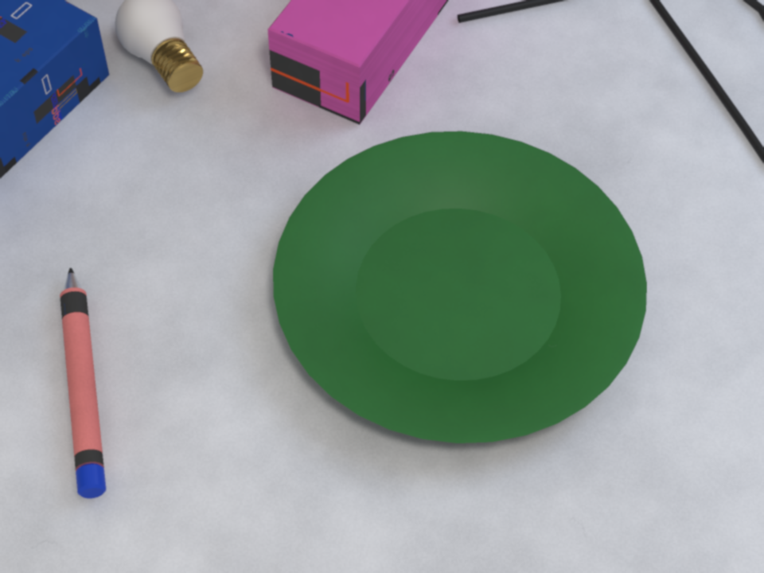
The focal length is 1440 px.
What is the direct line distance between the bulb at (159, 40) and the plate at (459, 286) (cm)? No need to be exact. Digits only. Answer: 17
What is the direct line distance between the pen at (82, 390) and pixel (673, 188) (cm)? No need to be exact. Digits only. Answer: 25
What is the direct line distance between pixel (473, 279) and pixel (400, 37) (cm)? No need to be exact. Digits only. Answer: 12
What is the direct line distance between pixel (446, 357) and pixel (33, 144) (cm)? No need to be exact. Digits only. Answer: 20
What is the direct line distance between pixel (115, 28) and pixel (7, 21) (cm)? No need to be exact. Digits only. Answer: 5
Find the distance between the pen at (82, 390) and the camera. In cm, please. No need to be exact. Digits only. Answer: 53
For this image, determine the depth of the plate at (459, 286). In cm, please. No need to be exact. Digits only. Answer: 56
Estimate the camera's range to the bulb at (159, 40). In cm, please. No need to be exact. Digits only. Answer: 61
